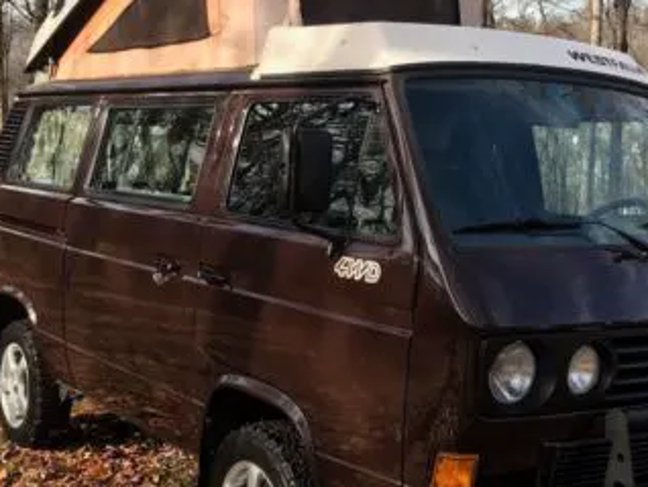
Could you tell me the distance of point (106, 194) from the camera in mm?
5501

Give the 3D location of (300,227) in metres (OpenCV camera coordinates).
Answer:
(-0.09, -0.06, 4.02)

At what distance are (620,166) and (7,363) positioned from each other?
4225mm

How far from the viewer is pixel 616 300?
138 inches

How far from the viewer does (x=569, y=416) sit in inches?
135

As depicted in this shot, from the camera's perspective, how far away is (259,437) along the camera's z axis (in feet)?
13.5

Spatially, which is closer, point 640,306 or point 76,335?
point 640,306

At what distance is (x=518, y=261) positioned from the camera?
350cm

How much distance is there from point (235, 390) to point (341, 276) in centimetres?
85

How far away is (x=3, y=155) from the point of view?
23.2 feet

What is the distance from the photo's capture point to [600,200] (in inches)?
160

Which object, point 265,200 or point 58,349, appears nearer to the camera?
point 265,200

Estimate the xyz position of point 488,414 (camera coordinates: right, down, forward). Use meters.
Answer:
(0.52, 0.55, 3.31)

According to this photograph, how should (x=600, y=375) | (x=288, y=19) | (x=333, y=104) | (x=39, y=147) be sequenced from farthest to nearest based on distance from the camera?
(x=39, y=147) → (x=288, y=19) → (x=333, y=104) → (x=600, y=375)

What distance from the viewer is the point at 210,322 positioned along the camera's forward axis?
14.6ft

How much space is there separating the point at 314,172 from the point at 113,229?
1.85m

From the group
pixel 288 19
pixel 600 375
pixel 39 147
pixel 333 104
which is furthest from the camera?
pixel 39 147

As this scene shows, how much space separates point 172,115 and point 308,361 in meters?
1.82

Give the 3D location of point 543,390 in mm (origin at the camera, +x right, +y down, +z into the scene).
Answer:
(714, 478, 3372)

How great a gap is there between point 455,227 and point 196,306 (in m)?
1.42

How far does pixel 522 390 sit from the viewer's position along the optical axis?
132 inches

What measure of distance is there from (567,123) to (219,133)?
1545 mm

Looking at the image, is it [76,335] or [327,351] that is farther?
[76,335]
